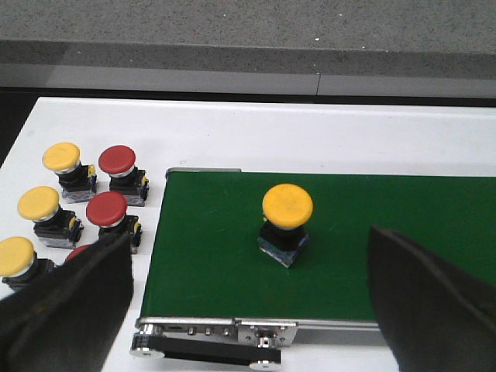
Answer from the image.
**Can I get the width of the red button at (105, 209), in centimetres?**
3.6 cm

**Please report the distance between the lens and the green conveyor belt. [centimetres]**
32.8 cm

